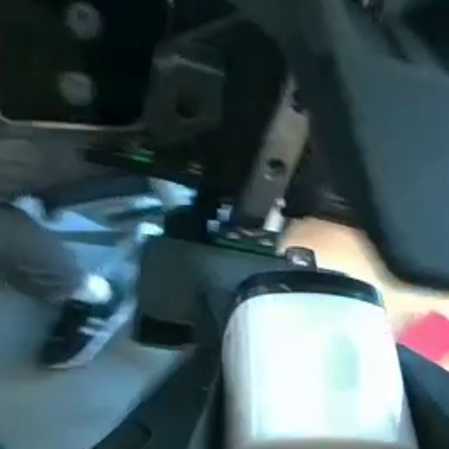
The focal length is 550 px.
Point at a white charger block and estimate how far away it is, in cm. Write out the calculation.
Position in the image: (314, 400)
Opposite edges: (222, 388), (403, 390)
Size in pixels = sqrt((403 - 222)^2 + (390 - 388)^2) = 181 px
Real size: about 2.8 cm
Depth = focal length * real size / size in pixels = 550 * 2.8 / 181 = 8.5 cm
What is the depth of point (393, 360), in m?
0.087
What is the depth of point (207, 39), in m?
0.136
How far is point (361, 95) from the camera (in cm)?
7.9
